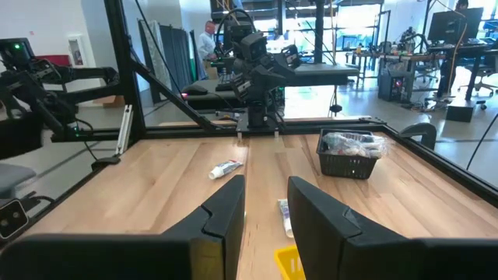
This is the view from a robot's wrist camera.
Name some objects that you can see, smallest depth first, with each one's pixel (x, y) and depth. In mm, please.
1. black plastic basket: [355, 166]; 468 mm
2. clear plastic bag: [338, 143]; 517 mm
3. white tube: [222, 169]; 526 mm
4. computer monitor: [448, 27]; 3512 mm
5. office chair: [489, 68]; 3774 mm
6. office chair: [426, 69]; 4038 mm
7. black computer tower: [391, 85]; 4061 mm
8. computer monitor: [348, 42]; 4112 mm

